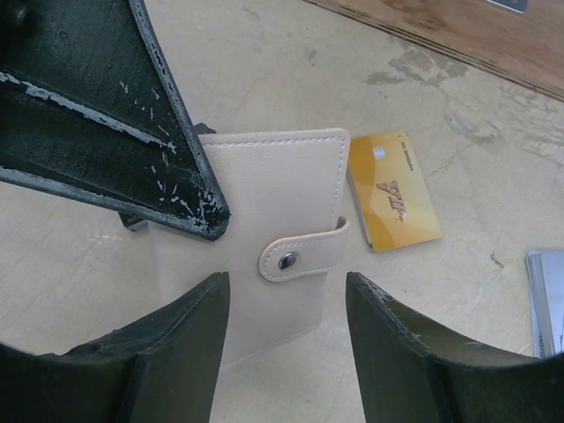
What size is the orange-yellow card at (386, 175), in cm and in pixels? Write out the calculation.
True size: about 9.1 cm
Edges: (376, 135), (406, 245)
Size in pixels = sqrt((406 - 376)^2 + (245 - 135)^2) = 114 px
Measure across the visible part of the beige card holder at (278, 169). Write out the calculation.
True size: about 7.6 cm
Edges: (156, 252), (345, 243)
Size in pixels = sqrt((345 - 156)^2 + (252 - 243)^2) = 189 px
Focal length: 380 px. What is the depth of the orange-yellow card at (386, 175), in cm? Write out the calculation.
Distance = focal length * true size / size in pixels = 380 * 9.1 / 114 = 30.3 cm
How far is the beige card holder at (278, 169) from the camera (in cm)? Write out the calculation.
Distance = focal length * true size / size in pixels = 380 * 7.6 / 189 = 15.3 cm
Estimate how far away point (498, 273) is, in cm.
28.9
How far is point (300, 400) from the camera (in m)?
0.259
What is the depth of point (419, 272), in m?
0.287
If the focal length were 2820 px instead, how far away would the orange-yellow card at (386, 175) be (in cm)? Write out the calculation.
Distance = focal length * true size / size in pixels = 2820 * 9.1 / 114 = 225.1 cm
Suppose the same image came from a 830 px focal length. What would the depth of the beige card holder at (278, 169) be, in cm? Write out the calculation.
Distance = focal length * true size / size in pixels = 830 * 7.6 / 189 = 33.4 cm
